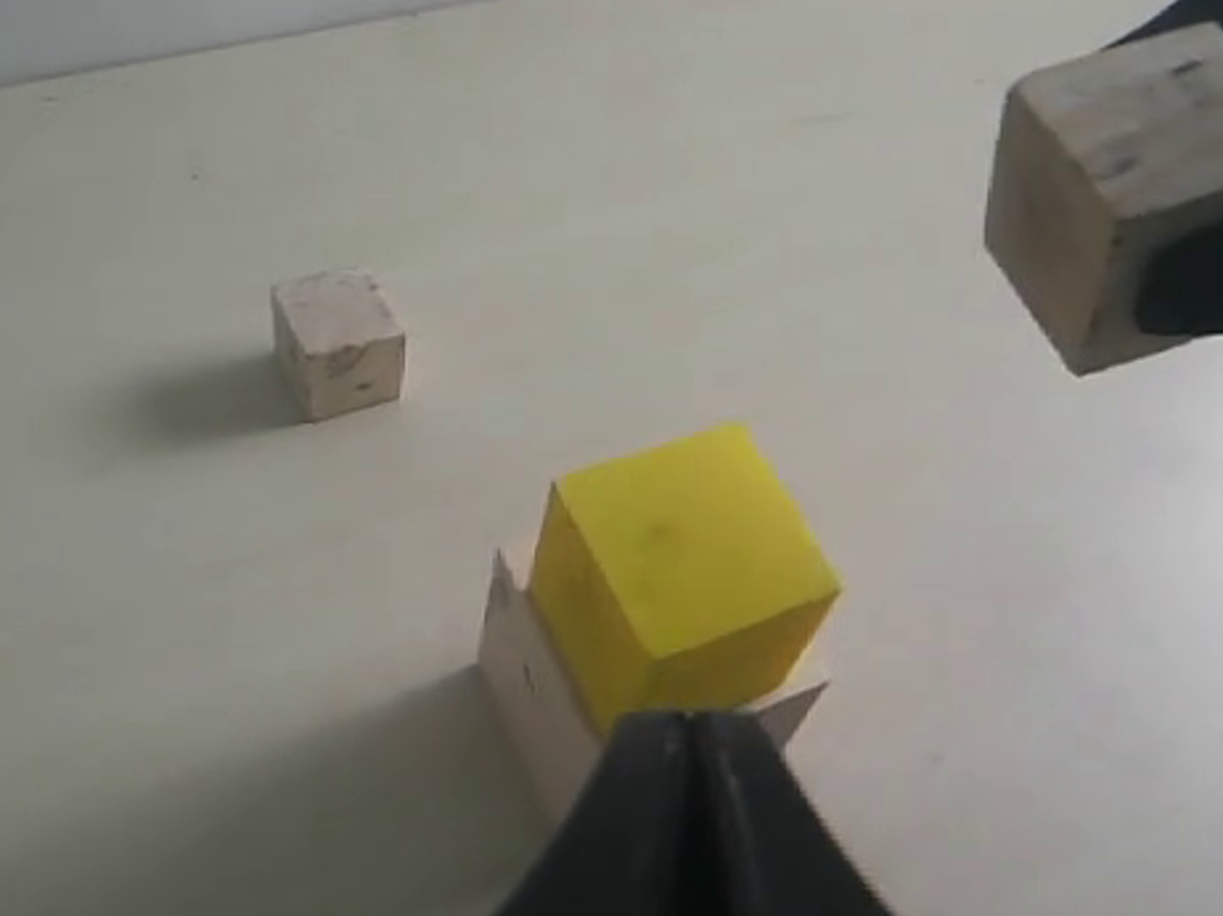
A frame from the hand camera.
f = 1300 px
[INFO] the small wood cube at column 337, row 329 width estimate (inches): 2.0
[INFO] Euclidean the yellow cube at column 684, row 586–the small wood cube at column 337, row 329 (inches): 8.6
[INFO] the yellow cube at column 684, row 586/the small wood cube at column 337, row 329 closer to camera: yellow cube
